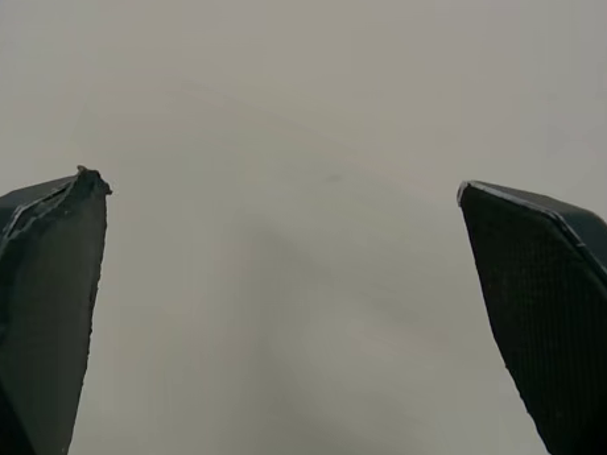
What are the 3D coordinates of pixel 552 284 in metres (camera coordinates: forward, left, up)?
(0.074, -0.034, -0.008)

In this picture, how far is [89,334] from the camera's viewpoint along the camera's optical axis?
83mm

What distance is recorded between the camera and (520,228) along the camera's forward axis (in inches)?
3.24

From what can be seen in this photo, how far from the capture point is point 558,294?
0.07m

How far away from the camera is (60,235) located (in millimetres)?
70

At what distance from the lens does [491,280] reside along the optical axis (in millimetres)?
93

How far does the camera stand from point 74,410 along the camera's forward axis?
0.07 m

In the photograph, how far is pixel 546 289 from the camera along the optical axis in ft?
0.25

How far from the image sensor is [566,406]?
0.07 metres

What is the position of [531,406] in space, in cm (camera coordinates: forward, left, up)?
(8.0, -3.4, -2.7)

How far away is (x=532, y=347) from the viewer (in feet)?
0.26

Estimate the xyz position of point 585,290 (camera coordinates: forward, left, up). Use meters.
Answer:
(0.067, -0.035, -0.008)
